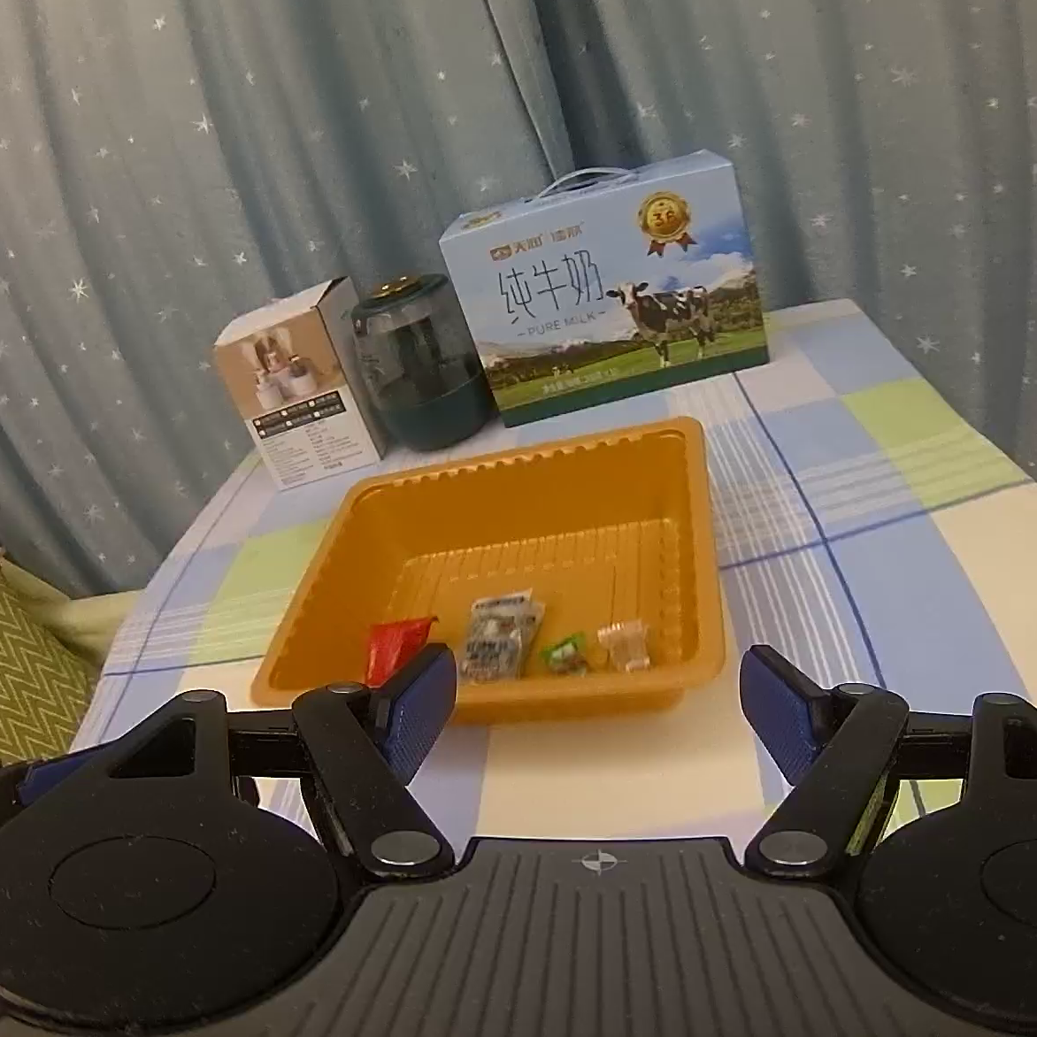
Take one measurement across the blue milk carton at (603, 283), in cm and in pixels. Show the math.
Real span ≈ 27.4 cm
Edge pixels: (466, 318), (751, 246)
Span in pixels = √((751 - 466)² + (318 - 246)²) = 294 px
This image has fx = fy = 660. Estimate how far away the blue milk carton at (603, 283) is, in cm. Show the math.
Depth = focal length · real span / span in pixels = 660 · 27.4 / 294 = 61.5 cm
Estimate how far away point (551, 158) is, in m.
0.662
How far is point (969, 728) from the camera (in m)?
0.079
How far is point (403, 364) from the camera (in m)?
0.610
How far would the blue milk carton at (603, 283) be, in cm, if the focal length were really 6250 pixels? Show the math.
Depth = focal length · real span / span in pixels = 6250 · 27.4 / 294 = 582.5 cm
